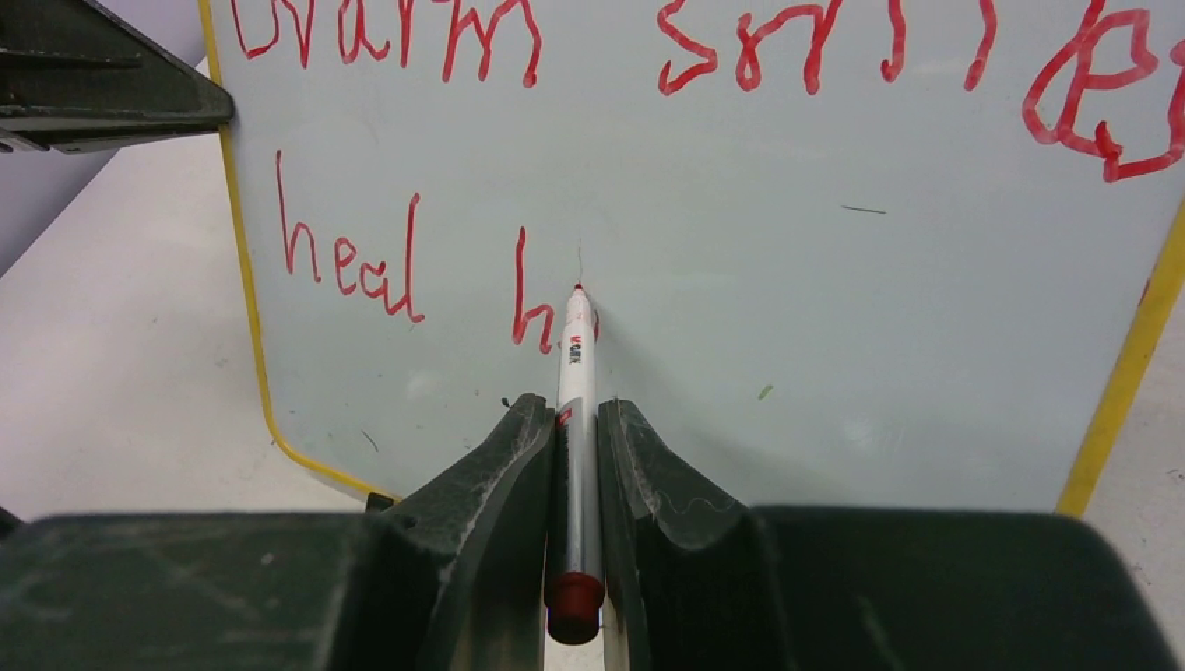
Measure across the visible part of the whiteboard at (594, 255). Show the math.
Real size ≈ 34.2 cm
Opposite edges: (243, 255), (1157, 255)
Size in pixels = 1157 - 243 = 914 px
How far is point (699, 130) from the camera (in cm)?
18.1
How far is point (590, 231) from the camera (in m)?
0.207
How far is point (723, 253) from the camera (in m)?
0.188
